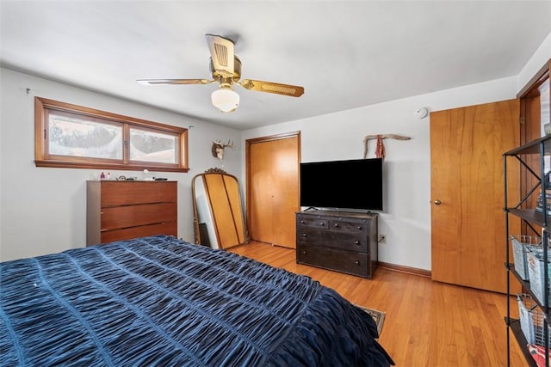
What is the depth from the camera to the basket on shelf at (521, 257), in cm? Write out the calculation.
Edge pixels: (524, 235), (524, 280)
Physical size parallel to the image plane ≈ 25.6 cm
Apparent size = 280 - 235 = 45 px
Focal length ≈ 220 px
Distance from the camera = focal length * physical size / apparent size = 220 * 25.6 / 45 = 125.2 cm
